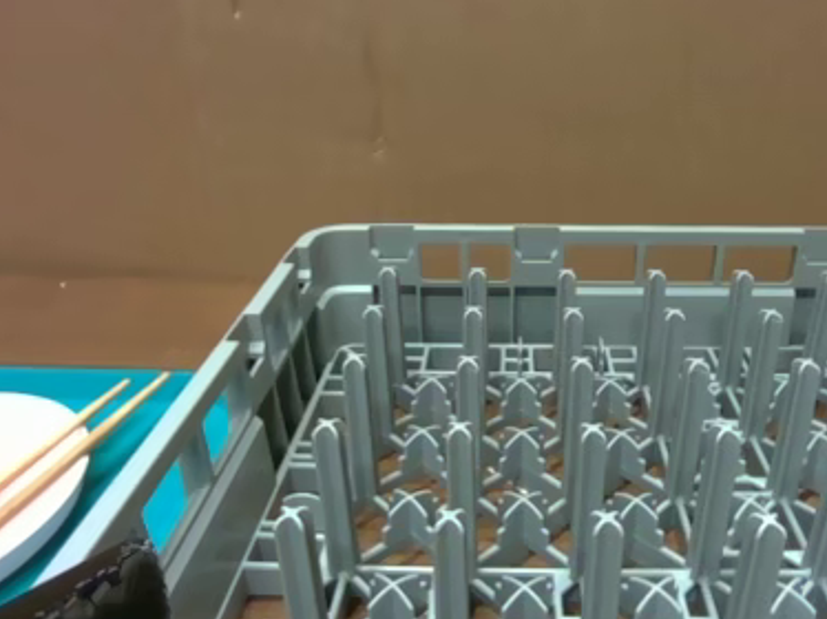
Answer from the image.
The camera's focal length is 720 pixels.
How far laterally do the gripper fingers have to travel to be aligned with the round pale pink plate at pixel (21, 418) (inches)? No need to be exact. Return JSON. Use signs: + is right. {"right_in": -11}
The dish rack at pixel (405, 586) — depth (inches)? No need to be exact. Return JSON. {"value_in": 12}
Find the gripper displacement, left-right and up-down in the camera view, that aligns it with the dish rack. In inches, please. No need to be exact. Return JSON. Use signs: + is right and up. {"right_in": -2, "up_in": -6}
